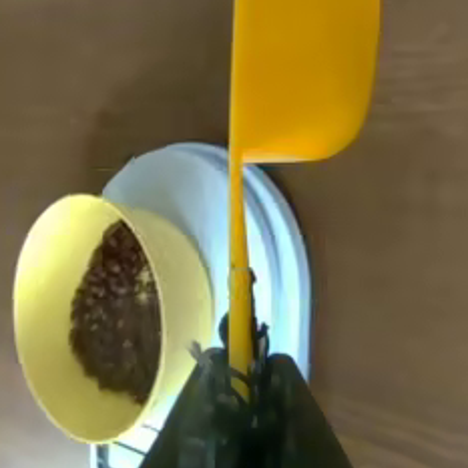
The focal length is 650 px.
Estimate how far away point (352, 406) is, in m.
0.32
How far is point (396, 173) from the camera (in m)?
0.31
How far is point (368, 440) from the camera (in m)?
0.31
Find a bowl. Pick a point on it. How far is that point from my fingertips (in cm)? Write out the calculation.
Where the fingertips would meet: at (256, 385), depth ≈ 9.5 cm
Bowl: at (67, 318), depth ≈ 35.9 cm
Ahead = object depth − fingertip depth = 35.9 − 9.5 = 26.4 cm
Right of the fingertips ≈ -10.5 cm
Down from the fingertips ≈ 6.0 cm
Straight-line distance = √(ahead² + right² + down²) = √(26.4² + (-10.5)² + 6.0²) = 29.0 cm
